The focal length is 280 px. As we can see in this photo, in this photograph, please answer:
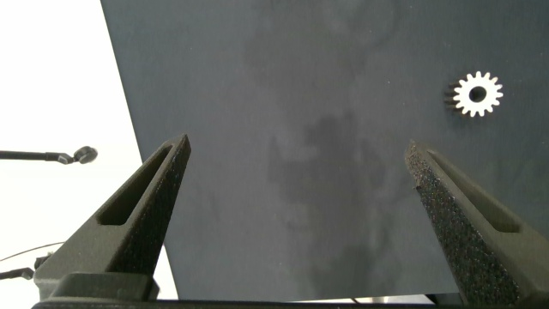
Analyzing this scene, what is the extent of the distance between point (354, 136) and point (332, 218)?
104 mm

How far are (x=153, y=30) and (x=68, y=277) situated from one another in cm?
35.5

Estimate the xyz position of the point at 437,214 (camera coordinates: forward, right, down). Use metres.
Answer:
(0.100, 0.059, 0.022)

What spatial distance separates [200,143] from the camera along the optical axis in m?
0.36

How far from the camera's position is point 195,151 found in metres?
0.36

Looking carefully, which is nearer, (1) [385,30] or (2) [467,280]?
(2) [467,280]

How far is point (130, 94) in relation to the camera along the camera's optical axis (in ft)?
1.20

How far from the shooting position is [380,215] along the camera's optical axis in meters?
0.33

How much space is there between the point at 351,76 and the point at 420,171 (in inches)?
8.76

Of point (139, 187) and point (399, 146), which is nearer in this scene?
point (139, 187)

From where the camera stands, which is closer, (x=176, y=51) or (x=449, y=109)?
(x=449, y=109)

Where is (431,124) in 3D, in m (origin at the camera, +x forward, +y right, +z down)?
(0.302, 0.172, -0.033)

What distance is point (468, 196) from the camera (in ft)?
0.31

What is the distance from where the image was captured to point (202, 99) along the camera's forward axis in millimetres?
348

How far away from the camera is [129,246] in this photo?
0.07 m

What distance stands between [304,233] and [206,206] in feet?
0.44

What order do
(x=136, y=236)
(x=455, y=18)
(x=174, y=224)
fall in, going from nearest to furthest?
1. (x=136, y=236)
2. (x=455, y=18)
3. (x=174, y=224)

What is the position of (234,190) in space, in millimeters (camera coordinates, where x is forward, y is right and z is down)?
(359, -51, 46)

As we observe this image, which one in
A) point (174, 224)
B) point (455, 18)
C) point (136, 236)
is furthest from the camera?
point (174, 224)

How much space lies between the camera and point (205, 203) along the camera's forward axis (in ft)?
1.21

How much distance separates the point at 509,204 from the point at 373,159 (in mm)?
150

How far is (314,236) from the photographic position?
0.35 m

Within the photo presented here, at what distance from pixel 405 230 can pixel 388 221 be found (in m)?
0.02
